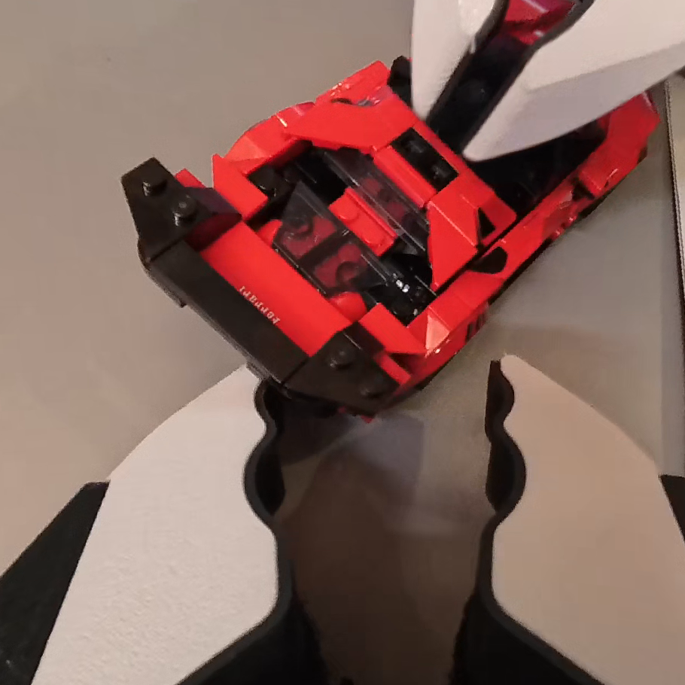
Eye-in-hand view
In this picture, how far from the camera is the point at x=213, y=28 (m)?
0.196 meters
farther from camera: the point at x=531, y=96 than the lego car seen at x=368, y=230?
nope
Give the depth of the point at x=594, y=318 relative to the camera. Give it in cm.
18.4 centimeters
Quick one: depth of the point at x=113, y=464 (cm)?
13.6 centimeters
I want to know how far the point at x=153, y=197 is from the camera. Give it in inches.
4.7 inches
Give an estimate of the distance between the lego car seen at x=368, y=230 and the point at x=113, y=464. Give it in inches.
3.0 inches
